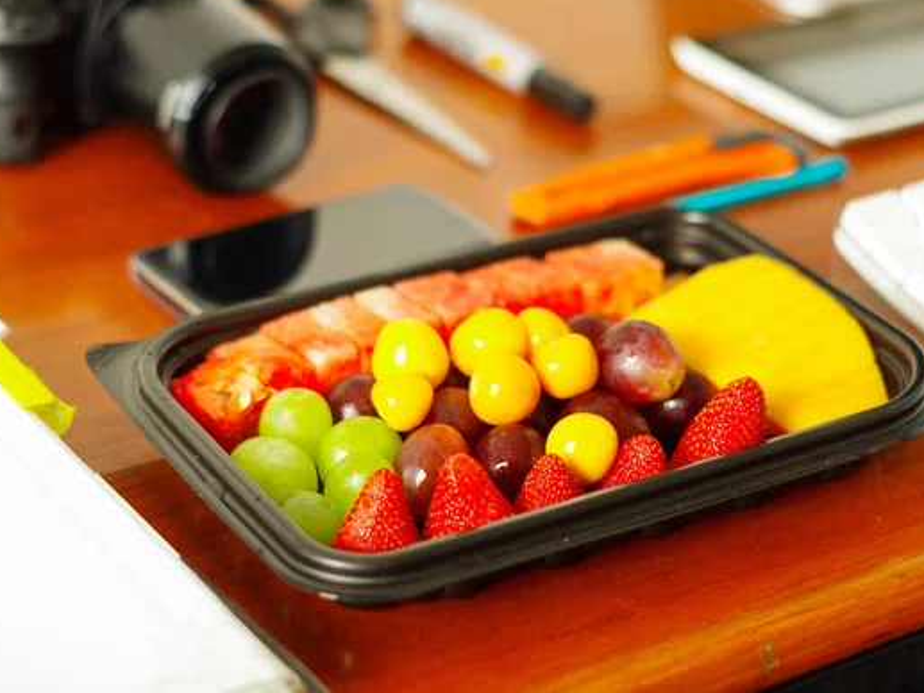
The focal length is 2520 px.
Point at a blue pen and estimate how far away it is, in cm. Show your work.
Location: (764, 186)
Edge pixels: (671, 204), (848, 166)
Apparent size = √((848 − 671)² + (204 − 166)²) = 181 px
Real size ≈ 6.1 cm
Distance = focal length × real size / apparent size = 2520 × 6.1 / 181 = 84.9 cm
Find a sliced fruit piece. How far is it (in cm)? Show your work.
Location: (771, 336)
Edge pixels: (671, 290), (887, 397)
Apparent size = √((887 − 671)² + (397 − 290)²) = 241 px
Real size ≈ 7.0 cm
Distance = focal length × real size / apparent size = 2520 × 7.0 / 241 = 73.2 cm
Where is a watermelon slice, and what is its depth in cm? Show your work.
Location: (240, 386)
Edge pixels: (190, 413), (299, 356)
Apparent size = √((299 − 190)² + (413 − 356)²) = 123 px
Real size ≈ 3.4 cm
Distance = focal length × real size / apparent size = 2520 × 3.4 / 123 = 69.7 cm
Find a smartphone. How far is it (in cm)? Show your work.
Location: (306, 250)
Edge pixels: (138, 283), (485, 225)
Apparent size = √((485 − 138)² + (283 − 225)²) = 352 px
Real size ≈ 11.4 cm
Distance = focal length × real size / apparent size = 2520 × 11.4 / 352 = 81.6 cm
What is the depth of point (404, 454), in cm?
66.7
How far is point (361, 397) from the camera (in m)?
0.70
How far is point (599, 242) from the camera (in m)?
0.77
